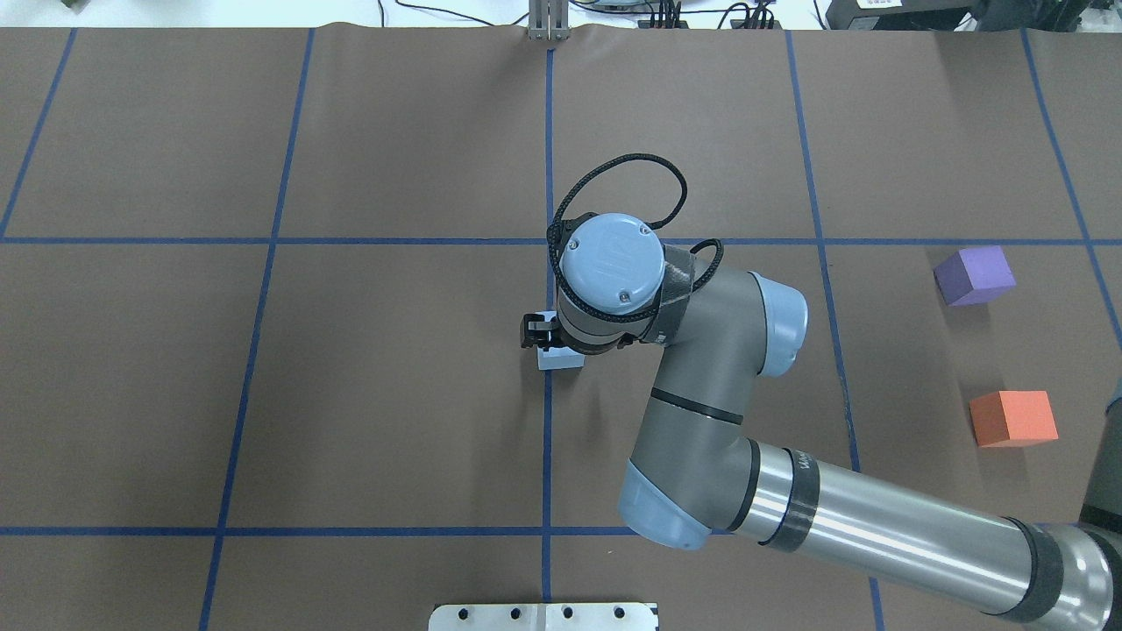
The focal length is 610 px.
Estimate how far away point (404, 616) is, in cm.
72.3
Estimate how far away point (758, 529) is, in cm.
46.4
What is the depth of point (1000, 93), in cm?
100.0
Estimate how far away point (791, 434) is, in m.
0.80
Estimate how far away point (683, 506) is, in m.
0.46
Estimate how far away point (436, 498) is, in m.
0.77
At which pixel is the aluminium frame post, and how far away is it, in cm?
(548, 19), 99.1 cm
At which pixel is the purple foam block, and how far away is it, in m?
(970, 274), 0.822 m
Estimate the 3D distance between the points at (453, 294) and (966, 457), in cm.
71.4
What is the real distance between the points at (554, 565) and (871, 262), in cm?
61.6
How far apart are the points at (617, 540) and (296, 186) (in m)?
0.69
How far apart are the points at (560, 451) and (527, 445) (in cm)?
4.4
